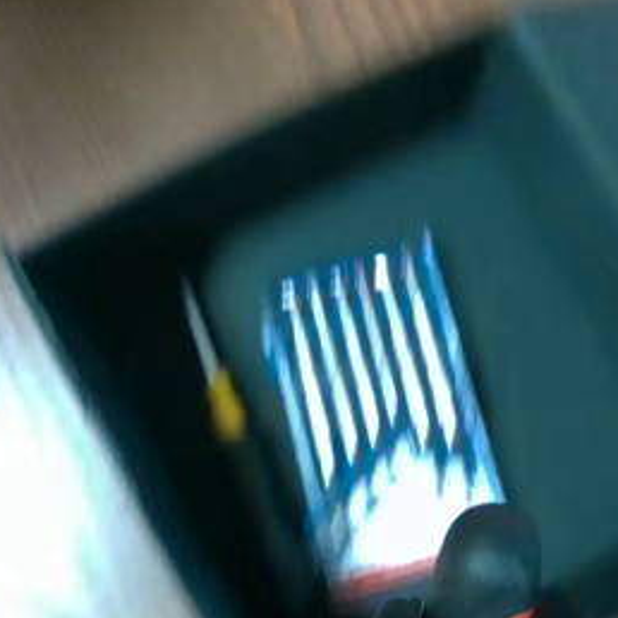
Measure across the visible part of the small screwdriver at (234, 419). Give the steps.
True span ≈ 13.4 cm
Opposite edges: (182, 286), (305, 601)
Span in pixels = √((305 − 182)² + (601 − 286)²) = 338 px
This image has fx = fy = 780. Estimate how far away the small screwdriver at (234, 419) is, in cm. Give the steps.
Depth = focal length × true span / span in pixels = 780 × 13.4 / 338 = 30.9 cm
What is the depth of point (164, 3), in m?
0.329
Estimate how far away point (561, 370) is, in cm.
33.1
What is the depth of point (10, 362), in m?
0.304
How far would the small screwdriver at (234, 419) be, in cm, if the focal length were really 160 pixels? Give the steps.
Depth = focal length × true span / span in pixels = 160 × 13.4 / 338 = 6.3 cm
